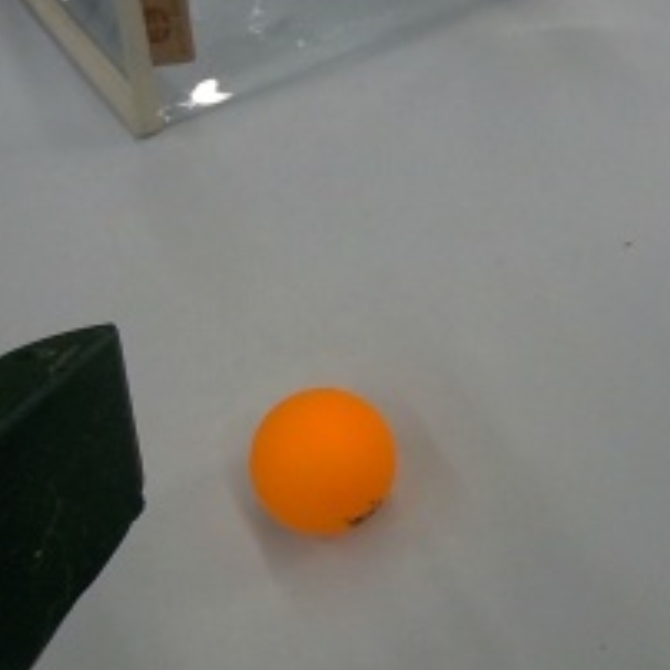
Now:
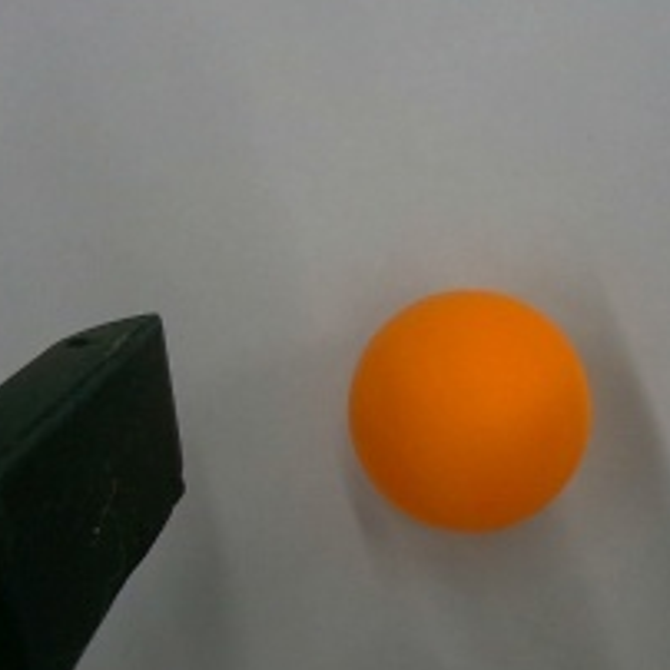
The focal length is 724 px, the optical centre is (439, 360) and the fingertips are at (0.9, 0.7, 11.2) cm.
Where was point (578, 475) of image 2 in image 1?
[396, 491]
